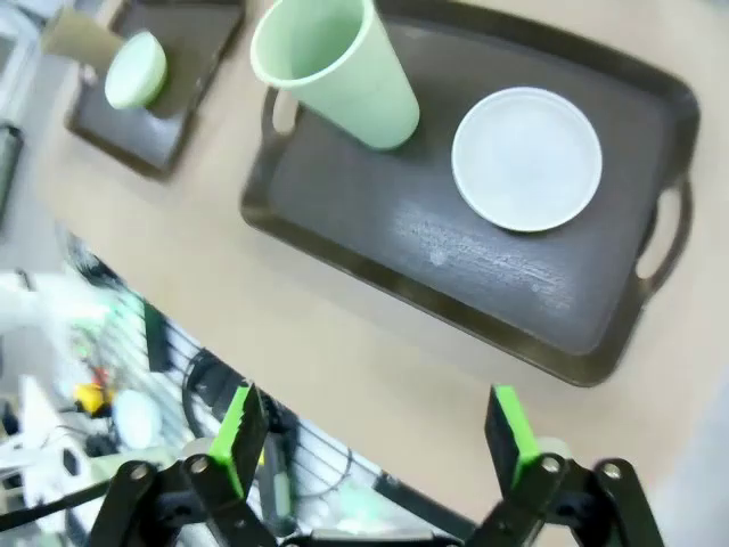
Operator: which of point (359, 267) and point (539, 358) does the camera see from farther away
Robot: The more distant is point (359, 267).
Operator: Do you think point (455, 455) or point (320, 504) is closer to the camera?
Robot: It looks like point (455, 455) is nearer.
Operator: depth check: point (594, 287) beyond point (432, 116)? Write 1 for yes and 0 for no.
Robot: 0
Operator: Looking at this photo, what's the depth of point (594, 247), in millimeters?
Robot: Roughly 315 millimetres.
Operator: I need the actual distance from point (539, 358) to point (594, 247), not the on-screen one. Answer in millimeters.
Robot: About 104 millimetres apart.
